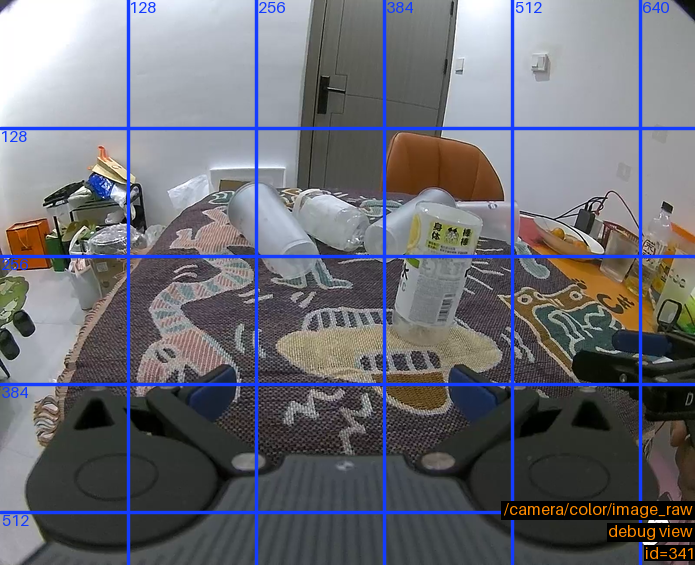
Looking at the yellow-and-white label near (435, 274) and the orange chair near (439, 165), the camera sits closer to the yellow-and-white label.
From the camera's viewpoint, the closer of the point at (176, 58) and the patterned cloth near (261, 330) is the patterned cloth near (261, 330).
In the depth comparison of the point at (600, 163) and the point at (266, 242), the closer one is the point at (266, 242).
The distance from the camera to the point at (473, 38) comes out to 1.273 m.
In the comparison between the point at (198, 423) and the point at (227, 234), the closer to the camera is the point at (198, 423).
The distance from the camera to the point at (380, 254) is 0.433 m.
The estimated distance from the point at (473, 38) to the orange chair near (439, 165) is 1.083 m.
